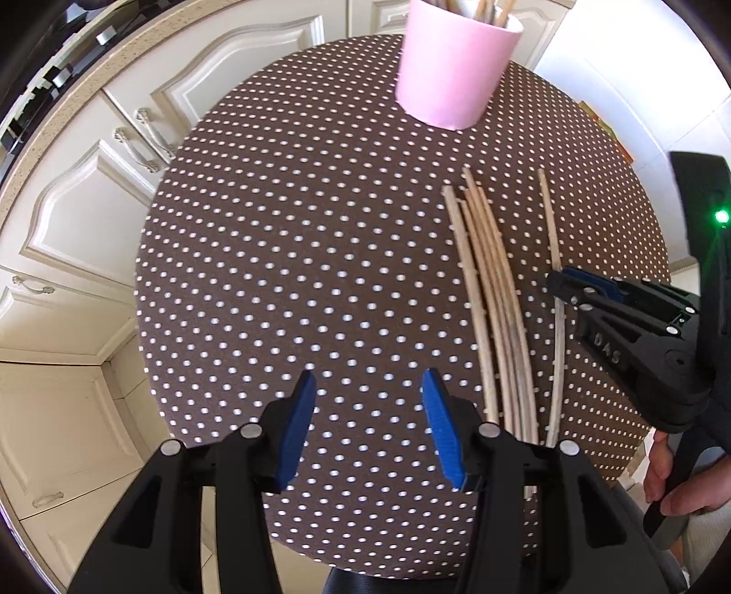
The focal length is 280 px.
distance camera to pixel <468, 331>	17.0 centimetres
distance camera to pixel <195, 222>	17.4 centimetres
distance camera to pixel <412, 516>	15.0 centimetres
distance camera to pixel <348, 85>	20.1 centimetres
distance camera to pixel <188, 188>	17.8 centimetres
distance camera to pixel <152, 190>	40.4 centimetres
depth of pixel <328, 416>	15.9 centimetres
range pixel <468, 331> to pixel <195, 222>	20.7 centimetres
